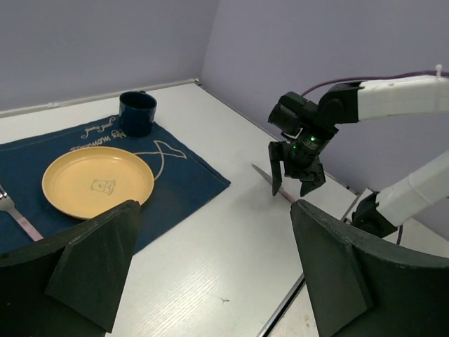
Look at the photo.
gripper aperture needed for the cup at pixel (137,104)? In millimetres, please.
It's about 83 mm across.
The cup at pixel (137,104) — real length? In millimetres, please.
117 mm.
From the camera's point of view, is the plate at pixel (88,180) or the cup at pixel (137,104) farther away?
The cup is farther.
